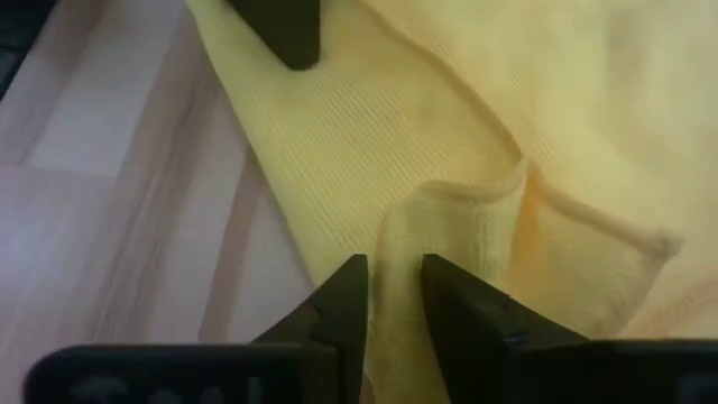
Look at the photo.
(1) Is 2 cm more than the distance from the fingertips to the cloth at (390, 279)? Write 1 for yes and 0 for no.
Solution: 1
